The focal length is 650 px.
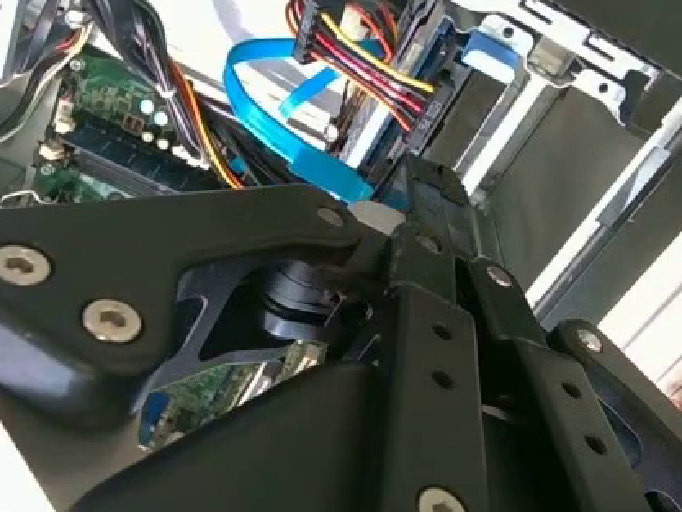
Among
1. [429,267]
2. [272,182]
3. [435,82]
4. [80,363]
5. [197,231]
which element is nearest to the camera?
[80,363]

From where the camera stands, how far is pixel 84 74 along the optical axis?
14.25 inches

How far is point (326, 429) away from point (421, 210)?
81 mm

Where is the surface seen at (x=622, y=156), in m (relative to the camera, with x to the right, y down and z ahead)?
(0.096, -0.034, 0.214)

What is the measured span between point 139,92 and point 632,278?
27.6 centimetres

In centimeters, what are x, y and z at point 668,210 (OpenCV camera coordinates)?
(10.5, -1.5, 20.1)

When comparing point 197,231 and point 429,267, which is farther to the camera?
point 429,267

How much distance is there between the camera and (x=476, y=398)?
3.35 inches

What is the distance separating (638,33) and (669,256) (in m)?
0.28

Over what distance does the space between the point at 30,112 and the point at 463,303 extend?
1.083 ft

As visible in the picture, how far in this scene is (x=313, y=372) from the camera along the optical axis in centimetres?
8.9

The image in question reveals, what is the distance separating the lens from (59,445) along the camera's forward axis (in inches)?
2.81

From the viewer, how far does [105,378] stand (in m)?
0.07

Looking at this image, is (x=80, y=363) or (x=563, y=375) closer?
(x=80, y=363)

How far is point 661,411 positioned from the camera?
4.23 inches

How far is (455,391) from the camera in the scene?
8.4cm

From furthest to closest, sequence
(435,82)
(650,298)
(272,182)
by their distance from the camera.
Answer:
(650,298)
(272,182)
(435,82)

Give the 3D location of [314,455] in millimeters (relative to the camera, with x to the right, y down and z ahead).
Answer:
(-3, 23, 76)

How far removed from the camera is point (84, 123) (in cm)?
36.9

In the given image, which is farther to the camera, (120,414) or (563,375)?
(563,375)

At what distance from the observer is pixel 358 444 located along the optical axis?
0.08m

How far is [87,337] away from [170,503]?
0.02m
